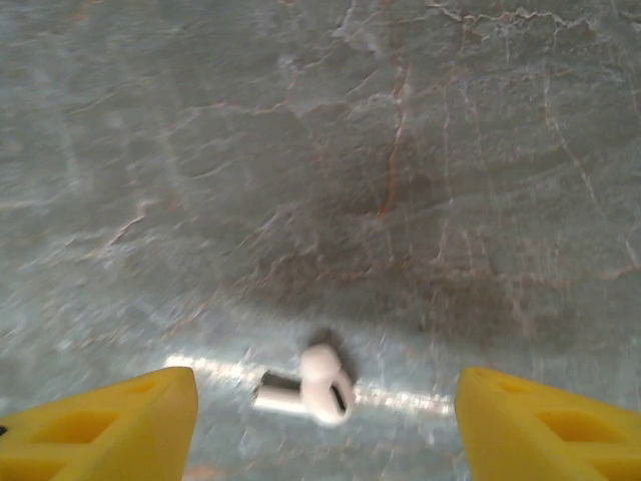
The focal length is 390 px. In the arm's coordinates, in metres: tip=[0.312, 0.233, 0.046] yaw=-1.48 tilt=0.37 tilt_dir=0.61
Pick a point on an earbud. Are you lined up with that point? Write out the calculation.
Earbud: pixel (317, 386)
Going straight down, the gripper lands at: (343, 337)
Offset right in the image ≈ -0.006 m
Offset up in the image ≈ -0.011 m
Image right, in the arm's axes = (cos(yaw), sin(yaw)) = (cos(-1.48), sin(-1.48)) = (0.091, -0.996)
Image up, in the arm's axes = (-sin(yaw), cos(yaw)) = (0.996, 0.091)
Move = offset right × image right + offset up × image up = -0.006 × (0.091, -0.996) + (-0.011) × (0.996, 0.091) = (-0.012, 0.005) m
Goal = tip + move = (0.312, 0.233) + (-0.012, 0.005) = (0.300, 0.238) m
Distance to move = √((-0.012)² + 0.005²) = 0.013 m
Lined up (within 0.02 m)? 0.013 < 0.02, so yes
